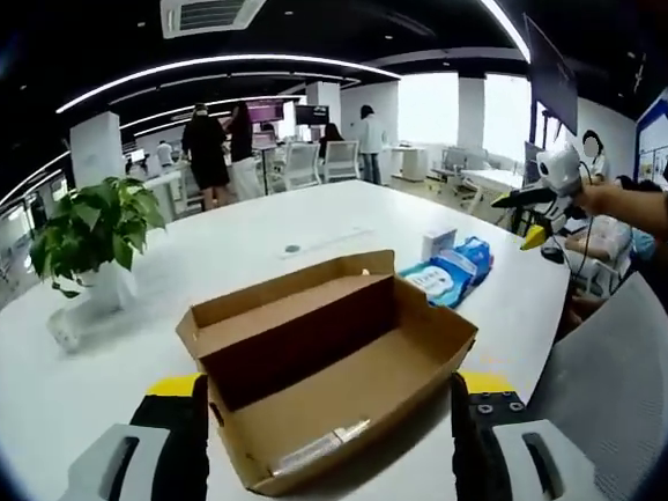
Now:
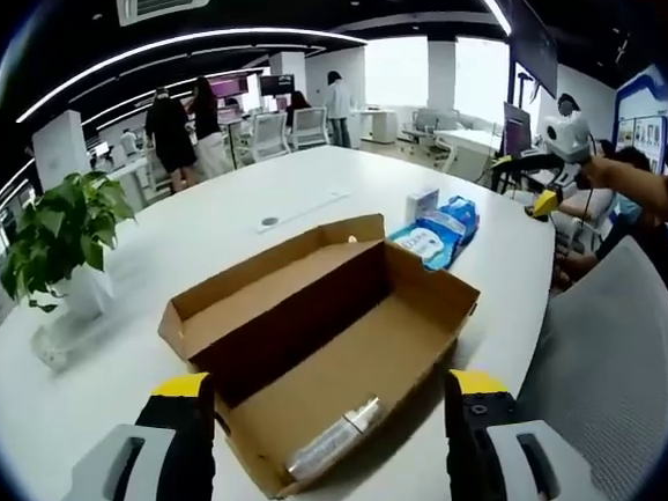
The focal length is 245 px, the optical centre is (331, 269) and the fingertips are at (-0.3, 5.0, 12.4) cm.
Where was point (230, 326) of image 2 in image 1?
[243, 335]
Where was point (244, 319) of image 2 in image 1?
[256, 331]
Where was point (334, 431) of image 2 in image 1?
[321, 442]
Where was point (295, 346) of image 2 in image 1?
[299, 364]
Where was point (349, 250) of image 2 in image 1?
[360, 282]
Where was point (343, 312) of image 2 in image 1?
[349, 339]
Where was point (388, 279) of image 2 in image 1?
[395, 313]
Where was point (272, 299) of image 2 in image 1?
[283, 317]
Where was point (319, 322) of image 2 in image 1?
[325, 344]
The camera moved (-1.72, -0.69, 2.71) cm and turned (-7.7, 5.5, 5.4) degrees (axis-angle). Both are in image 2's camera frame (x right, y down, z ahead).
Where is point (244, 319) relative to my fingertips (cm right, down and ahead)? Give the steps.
In image 1: (256, 331)
Lens distortion: too large to triangulate
Estimated depth ~ 23.9 cm
Right of the camera ~ -9.0 cm
Down from the camera ~ 5.2 cm
From the fingertips = (right, down, depth) - fingertips = (-9.0, 5.2, 23.9) - (-0.3, 5.0, 12.4) = (-8.7, 0.2, 11.5) cm
Is that point where the fingertips would close? no
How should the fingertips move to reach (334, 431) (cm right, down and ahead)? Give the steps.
In image 1: (321, 442)
Lens distortion: too large to triangulate
Estimated depth ~ 19.9 cm
Right of the camera ~ 0.3 cm
Down from the camera ~ 15.6 cm
From the fingertips = (right, down, depth) - fingertips = (0.3, 15.6, 19.9) - (-0.3, 5.0, 12.4) = (0.6, 10.6, 7.5) cm
Is that point where the fingertips would close? no
